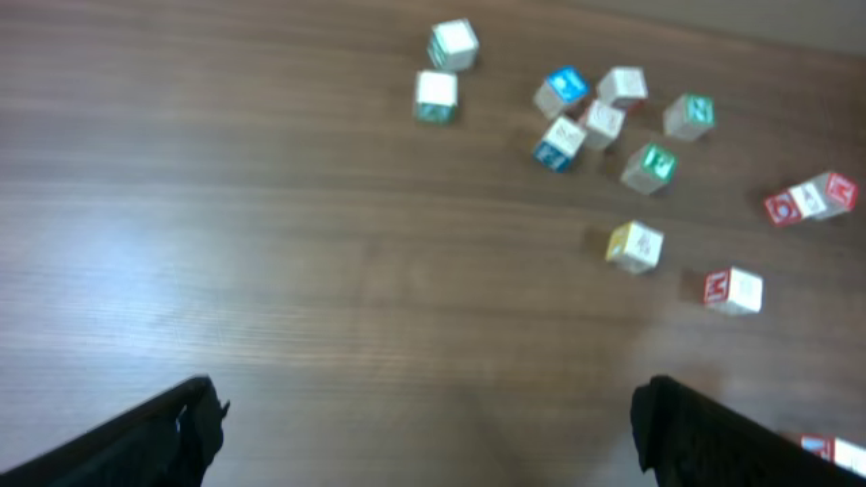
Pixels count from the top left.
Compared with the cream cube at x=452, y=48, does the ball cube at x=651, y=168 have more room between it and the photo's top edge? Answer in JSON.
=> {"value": "yes"}
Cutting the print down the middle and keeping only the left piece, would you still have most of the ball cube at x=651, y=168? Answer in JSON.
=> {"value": "no"}
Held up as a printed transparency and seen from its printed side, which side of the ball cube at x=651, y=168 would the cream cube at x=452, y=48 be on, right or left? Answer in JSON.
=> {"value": "left"}
